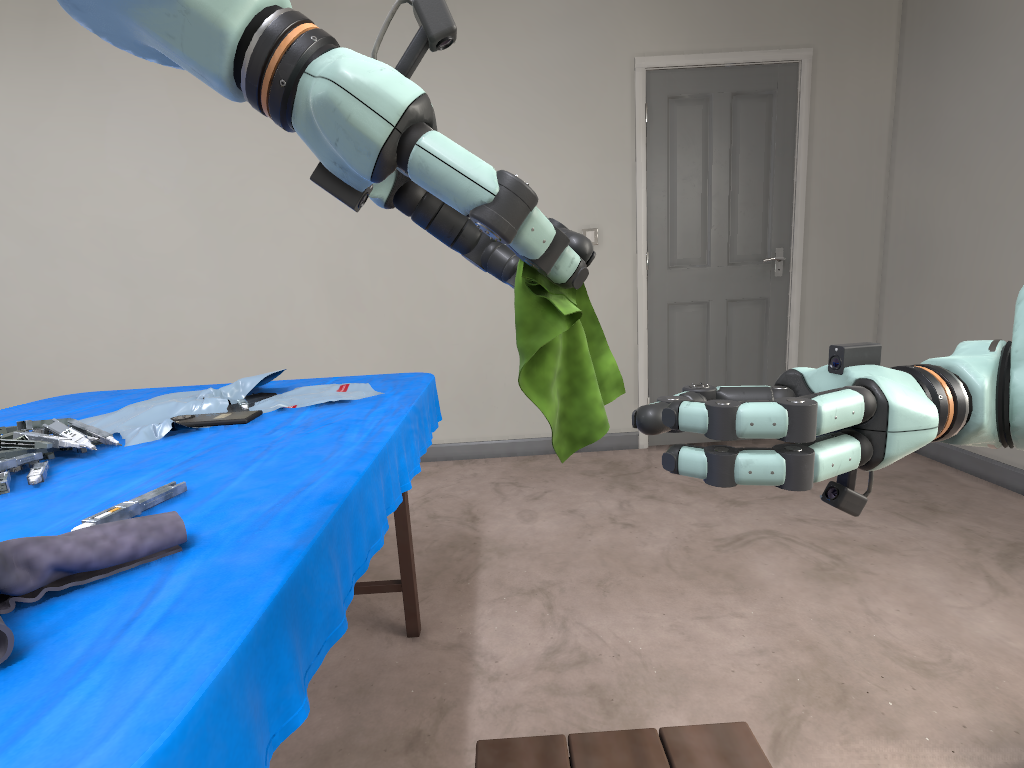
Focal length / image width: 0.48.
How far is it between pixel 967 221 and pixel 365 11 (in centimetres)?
296.7

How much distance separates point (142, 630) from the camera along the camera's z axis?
337mm

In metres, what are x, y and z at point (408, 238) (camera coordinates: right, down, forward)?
(-0.548, -0.771, 2.686)

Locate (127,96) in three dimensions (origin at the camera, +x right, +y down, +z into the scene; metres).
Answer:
(-1.916, -1.432, 2.526)

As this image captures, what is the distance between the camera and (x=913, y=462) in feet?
8.14

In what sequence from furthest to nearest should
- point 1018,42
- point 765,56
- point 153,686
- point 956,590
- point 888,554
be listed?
point 765,56
point 1018,42
point 888,554
point 956,590
point 153,686

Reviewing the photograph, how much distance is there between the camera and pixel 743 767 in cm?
53.4

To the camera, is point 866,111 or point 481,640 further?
point 866,111

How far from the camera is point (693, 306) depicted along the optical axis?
2.80 meters

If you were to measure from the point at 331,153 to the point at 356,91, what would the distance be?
43mm

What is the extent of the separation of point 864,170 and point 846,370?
3.04 meters

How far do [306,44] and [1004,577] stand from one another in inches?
86.27

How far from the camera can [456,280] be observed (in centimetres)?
273.2

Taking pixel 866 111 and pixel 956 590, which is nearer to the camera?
pixel 956 590

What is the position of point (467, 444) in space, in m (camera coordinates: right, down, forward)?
(-0.254, 0.345, 2.890)

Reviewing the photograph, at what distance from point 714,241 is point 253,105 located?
2.80 m

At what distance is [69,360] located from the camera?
2.76 m

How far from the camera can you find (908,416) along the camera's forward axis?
322mm

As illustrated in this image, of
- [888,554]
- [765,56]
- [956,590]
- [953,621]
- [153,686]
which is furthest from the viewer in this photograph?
[765,56]

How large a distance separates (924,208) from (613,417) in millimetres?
1828

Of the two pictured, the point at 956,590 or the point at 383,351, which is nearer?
the point at 956,590

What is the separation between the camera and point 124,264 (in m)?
2.67

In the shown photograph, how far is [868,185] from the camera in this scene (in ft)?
8.84
